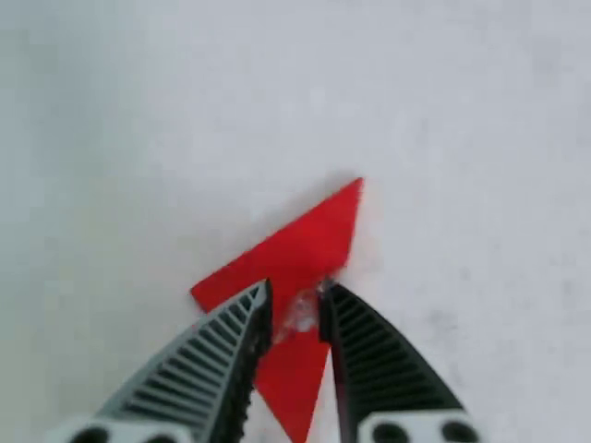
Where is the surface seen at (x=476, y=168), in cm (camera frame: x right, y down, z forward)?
(5.2, -1.6, 12.1)

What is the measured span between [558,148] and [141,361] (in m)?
0.15

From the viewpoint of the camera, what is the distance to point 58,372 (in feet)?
0.52

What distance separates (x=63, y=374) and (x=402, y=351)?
133 millimetres

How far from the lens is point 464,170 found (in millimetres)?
122

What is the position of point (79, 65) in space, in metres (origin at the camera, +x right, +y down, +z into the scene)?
(-0.070, -0.052, 0.136)

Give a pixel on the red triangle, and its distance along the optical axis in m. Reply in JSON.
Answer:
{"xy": [295, 249], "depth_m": 0.130}

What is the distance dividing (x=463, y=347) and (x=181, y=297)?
9.4cm

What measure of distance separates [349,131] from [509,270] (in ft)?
0.21

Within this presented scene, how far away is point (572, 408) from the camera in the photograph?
130 mm

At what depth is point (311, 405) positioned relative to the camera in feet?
0.46

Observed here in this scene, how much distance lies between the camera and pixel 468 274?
127 millimetres

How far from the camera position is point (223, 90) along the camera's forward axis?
0.424 feet

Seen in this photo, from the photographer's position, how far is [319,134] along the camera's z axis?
127mm

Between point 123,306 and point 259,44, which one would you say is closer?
point 259,44

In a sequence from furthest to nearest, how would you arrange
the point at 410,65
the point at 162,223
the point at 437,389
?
the point at 162,223 > the point at 410,65 > the point at 437,389

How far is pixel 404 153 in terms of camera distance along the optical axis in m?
0.12

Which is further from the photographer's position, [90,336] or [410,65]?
[90,336]
